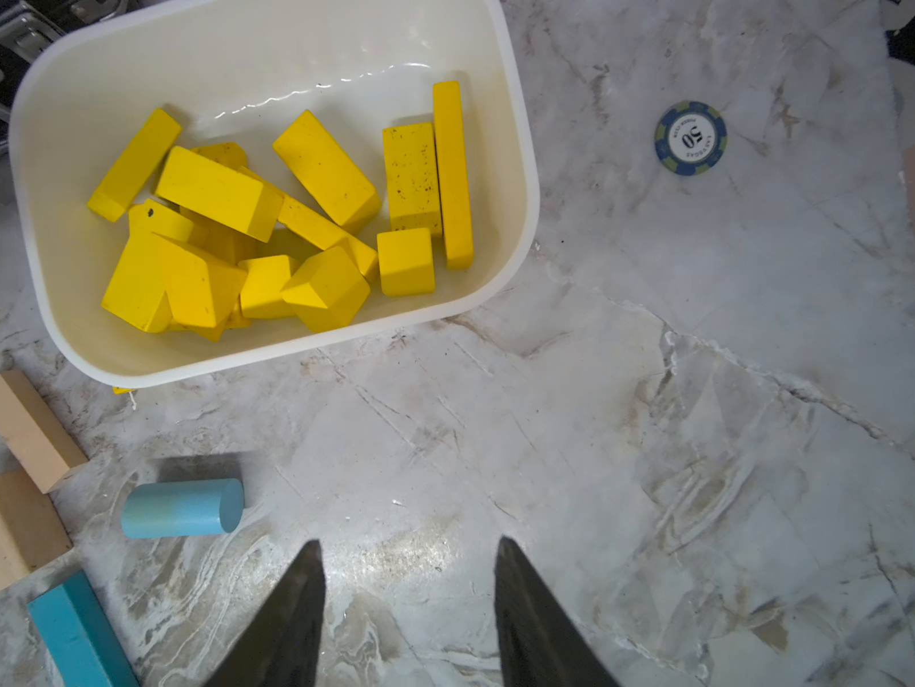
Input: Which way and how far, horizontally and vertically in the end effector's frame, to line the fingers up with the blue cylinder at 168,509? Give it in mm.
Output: Go 142 millimeters left and 94 millimeters down.
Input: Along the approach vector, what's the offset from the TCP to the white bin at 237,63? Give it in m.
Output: That'd be 0.192 meters.
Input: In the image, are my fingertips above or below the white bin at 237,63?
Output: The fingertips appear below the white bin at 237,63 in the image.
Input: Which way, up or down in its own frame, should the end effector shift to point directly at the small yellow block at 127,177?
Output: It's up.
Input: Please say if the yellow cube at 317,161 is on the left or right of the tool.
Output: Left for the yellow cube at 317,161.
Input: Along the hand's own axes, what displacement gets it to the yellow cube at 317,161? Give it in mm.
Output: You'd move 53 millimeters left, 76 millimeters up and 168 millimeters forward.
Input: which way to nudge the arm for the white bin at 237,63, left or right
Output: From what I can see, left.
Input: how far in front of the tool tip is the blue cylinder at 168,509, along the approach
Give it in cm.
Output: 9.6 centimeters in the pointing direction.
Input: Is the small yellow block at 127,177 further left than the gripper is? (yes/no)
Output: Yes
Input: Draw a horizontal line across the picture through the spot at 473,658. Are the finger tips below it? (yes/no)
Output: No.
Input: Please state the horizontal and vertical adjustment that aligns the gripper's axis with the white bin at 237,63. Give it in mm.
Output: The sideways and vertical offset from the gripper's axis to the white bin at 237,63 is 98 millimeters left and 122 millimeters up.
